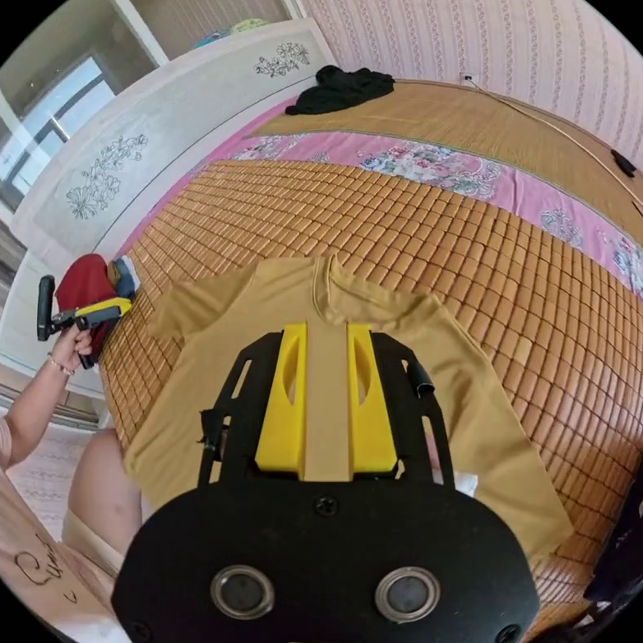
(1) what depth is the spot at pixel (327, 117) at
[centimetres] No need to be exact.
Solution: It's roughly 65 cm from the lens.
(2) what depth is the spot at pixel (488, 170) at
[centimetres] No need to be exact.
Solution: It's roughly 35 cm from the lens.
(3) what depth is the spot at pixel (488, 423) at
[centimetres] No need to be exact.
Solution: It's roughly 20 cm from the lens.
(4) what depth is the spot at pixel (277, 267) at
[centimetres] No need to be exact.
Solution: It's roughly 37 cm from the lens.
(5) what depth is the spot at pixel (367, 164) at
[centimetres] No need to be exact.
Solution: It's roughly 44 cm from the lens.
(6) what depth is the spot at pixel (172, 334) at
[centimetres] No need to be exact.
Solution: It's roughly 38 cm from the lens.
